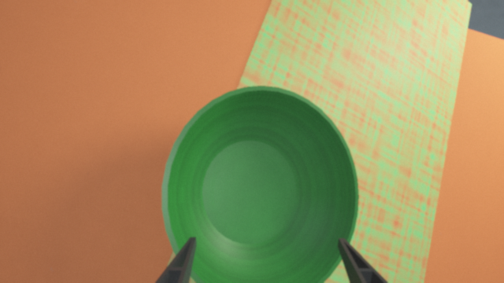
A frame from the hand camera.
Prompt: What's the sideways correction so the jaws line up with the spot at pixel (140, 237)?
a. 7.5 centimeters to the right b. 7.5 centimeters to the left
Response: b.

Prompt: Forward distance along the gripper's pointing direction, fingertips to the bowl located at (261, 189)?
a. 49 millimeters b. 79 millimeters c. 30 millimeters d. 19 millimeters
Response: b.

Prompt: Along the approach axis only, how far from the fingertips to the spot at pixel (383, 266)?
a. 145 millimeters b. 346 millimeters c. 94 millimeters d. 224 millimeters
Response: c.

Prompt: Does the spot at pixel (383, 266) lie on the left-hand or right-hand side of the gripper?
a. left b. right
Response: b.

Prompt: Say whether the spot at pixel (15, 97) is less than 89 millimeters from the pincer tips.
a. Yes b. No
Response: b.

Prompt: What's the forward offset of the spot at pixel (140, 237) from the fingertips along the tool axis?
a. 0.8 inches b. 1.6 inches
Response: b.

